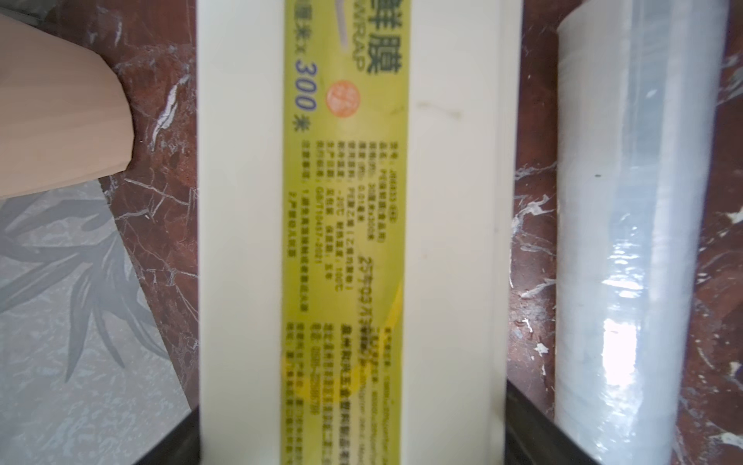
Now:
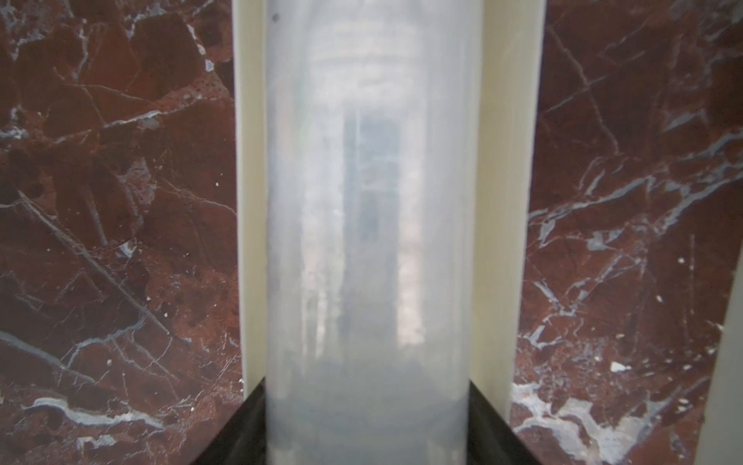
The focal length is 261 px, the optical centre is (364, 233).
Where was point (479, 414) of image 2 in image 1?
on the gripper
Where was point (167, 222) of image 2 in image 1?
hidden
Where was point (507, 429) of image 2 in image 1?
on the gripper
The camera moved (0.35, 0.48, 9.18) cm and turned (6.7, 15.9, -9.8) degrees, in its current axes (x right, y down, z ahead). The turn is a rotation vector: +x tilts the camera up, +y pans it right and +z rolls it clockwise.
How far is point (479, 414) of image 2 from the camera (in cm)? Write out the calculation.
In image 1: it moves with the camera, so can't triangulate
Depth by eye: about 7.8 cm
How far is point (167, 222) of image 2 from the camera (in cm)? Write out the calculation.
In image 1: hidden, so can't triangulate
Depth by eye: about 16.8 cm
